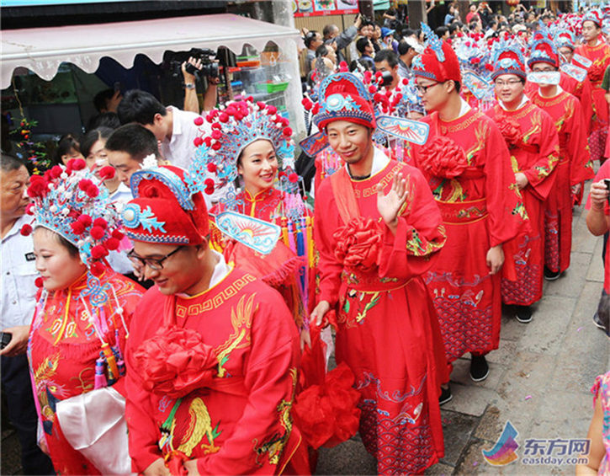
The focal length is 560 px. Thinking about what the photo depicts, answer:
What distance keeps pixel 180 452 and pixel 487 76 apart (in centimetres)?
476

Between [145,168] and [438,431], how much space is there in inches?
74.4

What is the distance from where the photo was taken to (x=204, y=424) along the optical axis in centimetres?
210

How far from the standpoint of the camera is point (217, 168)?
11.4 feet

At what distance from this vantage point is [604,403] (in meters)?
1.68

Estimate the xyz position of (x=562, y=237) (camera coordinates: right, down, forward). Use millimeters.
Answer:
(2356, -8, 5164)

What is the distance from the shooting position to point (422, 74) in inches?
139

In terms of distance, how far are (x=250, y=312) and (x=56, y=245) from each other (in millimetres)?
1140

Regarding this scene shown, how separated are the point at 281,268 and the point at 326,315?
1.18 ft

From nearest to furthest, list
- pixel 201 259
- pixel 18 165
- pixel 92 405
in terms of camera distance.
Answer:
pixel 201 259
pixel 92 405
pixel 18 165

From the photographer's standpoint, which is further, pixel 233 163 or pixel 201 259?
pixel 233 163

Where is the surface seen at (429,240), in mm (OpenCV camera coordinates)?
(586, 12, 2656)

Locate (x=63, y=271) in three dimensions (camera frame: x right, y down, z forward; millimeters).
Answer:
(-1129, 157, 2639)

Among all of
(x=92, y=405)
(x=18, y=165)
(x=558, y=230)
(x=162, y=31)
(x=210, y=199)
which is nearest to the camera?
(x=92, y=405)

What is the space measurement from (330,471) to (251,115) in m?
2.14

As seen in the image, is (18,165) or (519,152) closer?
(18,165)

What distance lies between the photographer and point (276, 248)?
122 inches

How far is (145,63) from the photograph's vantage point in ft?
25.3

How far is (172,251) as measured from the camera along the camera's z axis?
200 centimetres

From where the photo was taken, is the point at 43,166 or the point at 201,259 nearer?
the point at 201,259

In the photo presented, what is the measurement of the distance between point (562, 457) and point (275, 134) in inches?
96.9

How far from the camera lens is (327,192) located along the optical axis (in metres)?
2.92

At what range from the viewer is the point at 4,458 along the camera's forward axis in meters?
3.81
